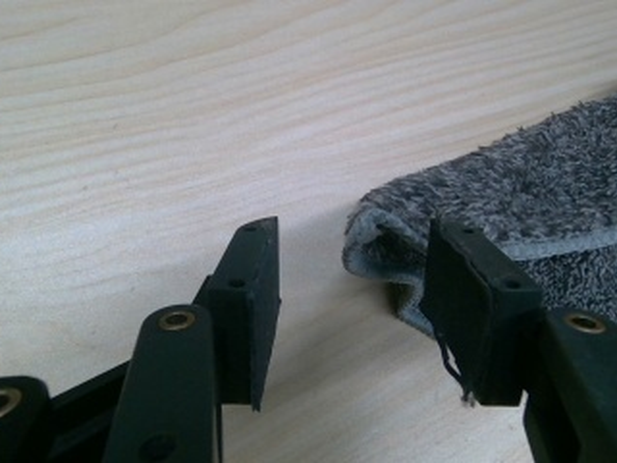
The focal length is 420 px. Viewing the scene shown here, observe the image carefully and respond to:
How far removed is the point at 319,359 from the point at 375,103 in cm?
11.2

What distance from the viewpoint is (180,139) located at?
157 millimetres

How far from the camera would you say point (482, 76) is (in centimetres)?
20.4

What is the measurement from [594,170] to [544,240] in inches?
2.72

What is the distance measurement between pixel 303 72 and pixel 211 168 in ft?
0.21

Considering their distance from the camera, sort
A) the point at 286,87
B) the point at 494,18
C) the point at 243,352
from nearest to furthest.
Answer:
the point at 243,352, the point at 286,87, the point at 494,18

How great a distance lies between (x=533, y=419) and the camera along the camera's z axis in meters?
0.07

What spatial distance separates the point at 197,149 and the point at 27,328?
0.259 ft

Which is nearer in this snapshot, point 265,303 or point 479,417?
point 265,303

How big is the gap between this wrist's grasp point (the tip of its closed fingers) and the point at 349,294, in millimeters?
31

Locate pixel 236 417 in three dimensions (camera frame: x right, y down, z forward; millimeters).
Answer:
(-21, 53, 119)

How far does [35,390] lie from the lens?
6.0cm

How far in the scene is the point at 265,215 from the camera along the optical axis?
5.88 inches

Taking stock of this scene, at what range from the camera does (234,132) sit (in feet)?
0.53

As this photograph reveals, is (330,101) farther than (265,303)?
Yes

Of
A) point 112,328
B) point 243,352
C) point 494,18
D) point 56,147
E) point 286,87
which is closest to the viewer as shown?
point 243,352

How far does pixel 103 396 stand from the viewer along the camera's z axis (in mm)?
67

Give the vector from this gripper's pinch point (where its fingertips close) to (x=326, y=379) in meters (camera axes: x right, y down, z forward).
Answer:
(-0.007, 0.038, 0.015)

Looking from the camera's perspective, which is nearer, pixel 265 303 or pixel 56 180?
pixel 265 303

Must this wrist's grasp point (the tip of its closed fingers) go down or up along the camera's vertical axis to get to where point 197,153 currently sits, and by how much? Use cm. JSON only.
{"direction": "up", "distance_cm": 3.6}

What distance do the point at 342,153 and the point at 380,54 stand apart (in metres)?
0.06

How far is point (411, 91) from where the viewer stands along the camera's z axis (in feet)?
0.62

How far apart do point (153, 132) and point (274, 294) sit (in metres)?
0.09

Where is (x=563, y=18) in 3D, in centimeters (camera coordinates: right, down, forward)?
(15.0, -12.5, 24.0)

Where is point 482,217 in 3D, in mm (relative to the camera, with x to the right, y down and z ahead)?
(54, -4, 128)

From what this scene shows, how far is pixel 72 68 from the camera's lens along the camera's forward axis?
6.43 inches

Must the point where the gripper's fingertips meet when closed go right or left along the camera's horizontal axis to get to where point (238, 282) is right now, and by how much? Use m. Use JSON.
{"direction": "left", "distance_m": 0.025}
